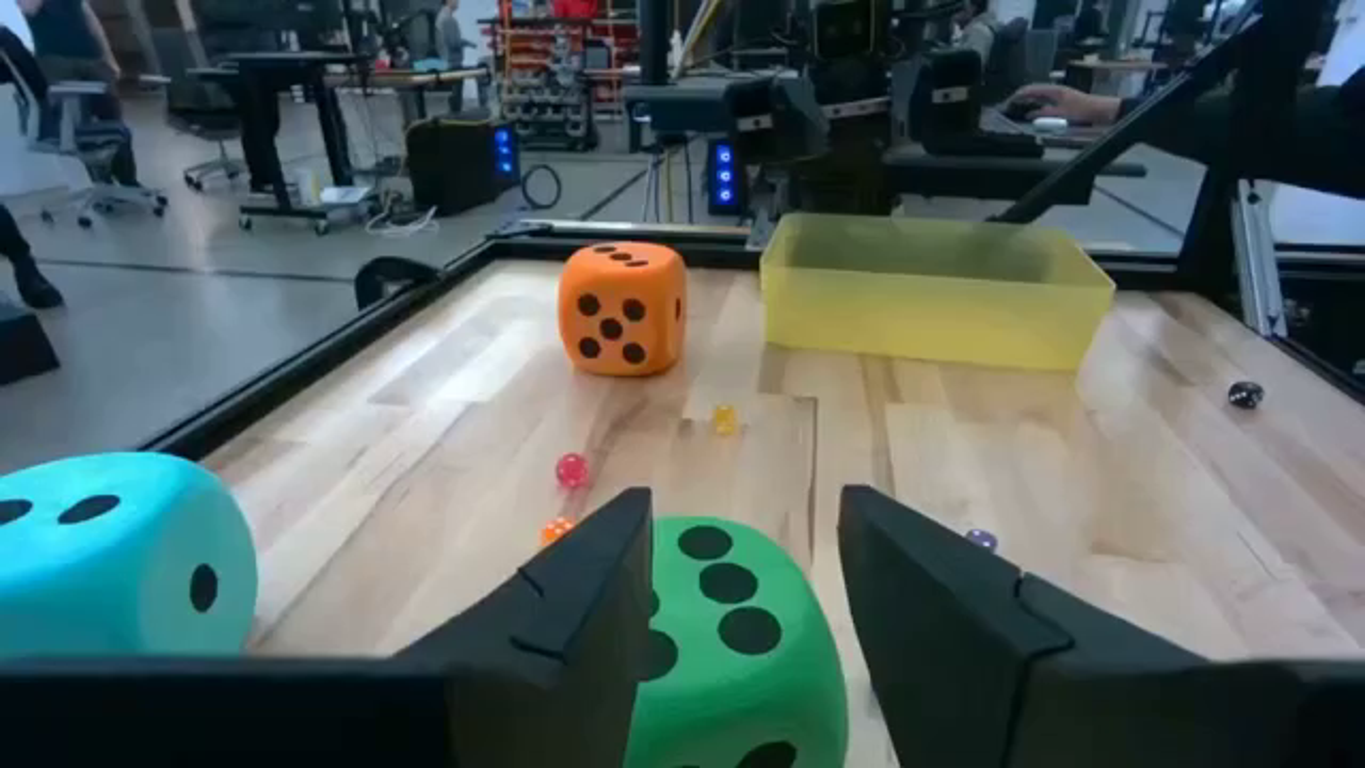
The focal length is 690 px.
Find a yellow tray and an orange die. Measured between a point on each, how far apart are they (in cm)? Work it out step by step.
Yellow tray: at (960, 291), depth ≈ 49.9 cm
Orange die: at (623, 280), depth ≈ 47.8 cm
Offset in the image plane ≈ 24.2 cm
Depth offset = 49.9 - 47.8 = 2.1 cm
Straight-line distance = √(offset in the image plane² + depth offset²) = √(24.2² + 2.1²) = 24.3 cm
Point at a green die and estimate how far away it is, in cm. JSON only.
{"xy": [741, 707], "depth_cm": 17.0}
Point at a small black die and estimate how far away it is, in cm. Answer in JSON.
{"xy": [1248, 393], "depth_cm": 45.8}
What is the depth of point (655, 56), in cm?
117.5
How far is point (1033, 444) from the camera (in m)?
0.422
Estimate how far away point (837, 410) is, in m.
0.463
